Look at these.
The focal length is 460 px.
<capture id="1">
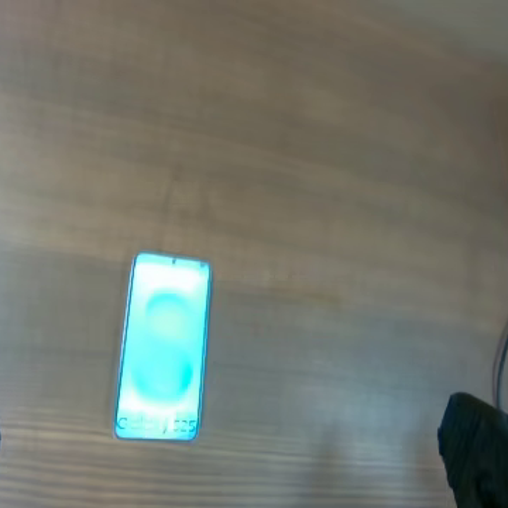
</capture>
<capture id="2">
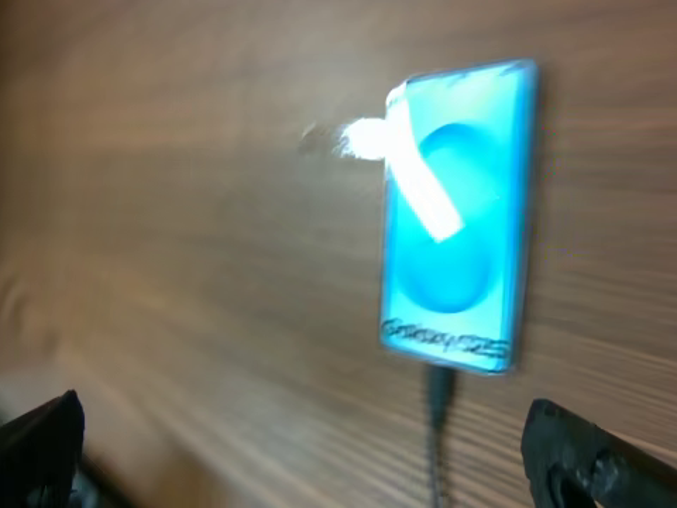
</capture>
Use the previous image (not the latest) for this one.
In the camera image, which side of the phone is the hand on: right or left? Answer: right
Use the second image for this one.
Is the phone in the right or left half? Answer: right
